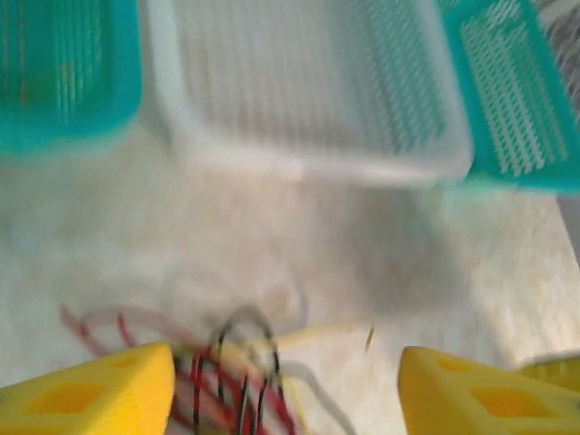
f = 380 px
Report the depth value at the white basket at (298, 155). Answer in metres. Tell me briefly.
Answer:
The distance from the camera to the white basket at (298, 155) is 0.217 m.
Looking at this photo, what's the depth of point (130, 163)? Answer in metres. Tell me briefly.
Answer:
Relative to the camera, point (130, 163) sits at a depth of 0.270 m.
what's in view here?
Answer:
some plastic baskets, a tangle of cables or wires on a pale surface, and yellow gripper fingers at the bottom.
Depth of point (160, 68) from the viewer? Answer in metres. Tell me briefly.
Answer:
Point (160, 68) has a depth from the camera of 0.185 m.
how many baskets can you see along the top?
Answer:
three
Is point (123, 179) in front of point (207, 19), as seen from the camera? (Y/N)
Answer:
Y
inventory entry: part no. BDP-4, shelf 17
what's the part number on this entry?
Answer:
BDP-4
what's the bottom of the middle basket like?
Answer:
it's covered in rows of small holes or slots, like a mesh.
